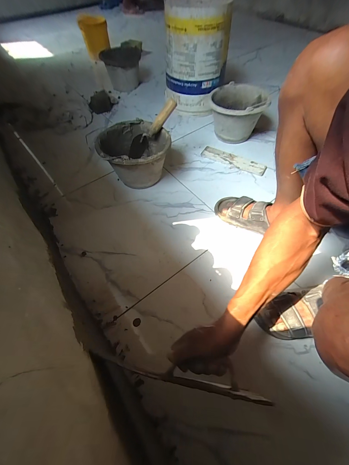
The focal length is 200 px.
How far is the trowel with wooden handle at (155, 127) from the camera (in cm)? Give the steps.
Edges: (173, 98), (129, 158)
Actual span ≈ 26.4 cm
Span in the image = √((173 - 129)² + (158 - 98)²) = 74 px
Distance from the camera = focal length × actual span / span in the image = 200 × 26.4 / 74 = 71.4 cm
